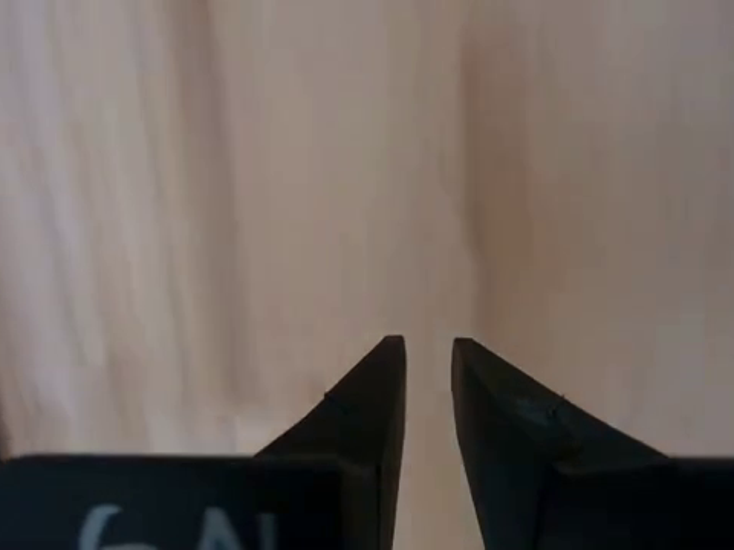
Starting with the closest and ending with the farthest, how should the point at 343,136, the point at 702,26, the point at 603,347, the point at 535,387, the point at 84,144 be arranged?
the point at 535,387
the point at 702,26
the point at 603,347
the point at 343,136
the point at 84,144

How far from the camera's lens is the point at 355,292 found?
0.705 ft

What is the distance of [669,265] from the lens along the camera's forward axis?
0.519ft

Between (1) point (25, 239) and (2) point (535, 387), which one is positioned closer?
(2) point (535, 387)

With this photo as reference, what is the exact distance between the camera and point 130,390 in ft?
0.982

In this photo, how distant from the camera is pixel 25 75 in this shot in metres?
0.291

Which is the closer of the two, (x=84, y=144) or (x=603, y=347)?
(x=603, y=347)

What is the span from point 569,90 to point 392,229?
0.268ft

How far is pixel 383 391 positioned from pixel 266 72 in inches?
7.04

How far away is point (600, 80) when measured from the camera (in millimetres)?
157

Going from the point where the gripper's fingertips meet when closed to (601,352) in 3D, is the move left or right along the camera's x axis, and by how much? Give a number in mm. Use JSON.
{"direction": "right", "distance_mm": 69}

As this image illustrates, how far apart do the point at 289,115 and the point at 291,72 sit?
0.68 inches

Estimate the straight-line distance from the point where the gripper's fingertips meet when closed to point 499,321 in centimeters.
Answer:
8.6

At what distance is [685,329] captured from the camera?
0.522ft

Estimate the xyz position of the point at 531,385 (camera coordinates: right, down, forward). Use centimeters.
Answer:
(2.7, 1.8, 7.9)

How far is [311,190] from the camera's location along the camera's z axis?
0.215m

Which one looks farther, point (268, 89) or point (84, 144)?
point (84, 144)

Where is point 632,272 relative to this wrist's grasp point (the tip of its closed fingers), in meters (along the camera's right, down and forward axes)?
(0.075, -0.021, 0.055)

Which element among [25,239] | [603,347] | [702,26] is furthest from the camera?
[25,239]

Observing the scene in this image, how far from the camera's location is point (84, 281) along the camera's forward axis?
0.300 meters

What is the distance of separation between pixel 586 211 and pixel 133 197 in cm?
22.4

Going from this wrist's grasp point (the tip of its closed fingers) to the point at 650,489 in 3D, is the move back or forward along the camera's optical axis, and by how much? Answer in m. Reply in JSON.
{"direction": "back", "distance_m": 0.069}

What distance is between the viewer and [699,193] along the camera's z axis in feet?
0.493

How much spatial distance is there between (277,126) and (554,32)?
0.116 m

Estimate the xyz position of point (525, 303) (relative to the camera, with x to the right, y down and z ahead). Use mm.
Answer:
(59, 11, 182)

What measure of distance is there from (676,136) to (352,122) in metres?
0.116

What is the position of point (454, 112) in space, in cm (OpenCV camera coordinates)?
(3.2, -6.0, 18.0)
